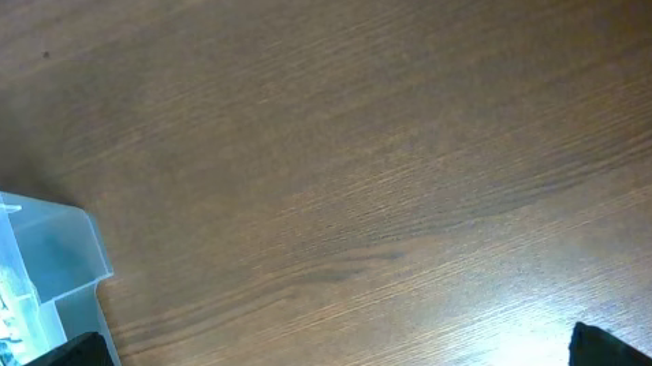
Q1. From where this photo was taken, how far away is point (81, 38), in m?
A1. about 0.402 metres

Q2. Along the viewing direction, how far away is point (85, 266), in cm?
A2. about 35.3 centimetres

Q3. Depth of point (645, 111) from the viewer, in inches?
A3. about 15.0 inches

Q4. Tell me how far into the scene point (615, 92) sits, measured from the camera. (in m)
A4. about 0.383 metres

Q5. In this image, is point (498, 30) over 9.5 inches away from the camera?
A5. yep

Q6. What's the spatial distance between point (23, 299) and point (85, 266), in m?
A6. about 0.104 metres

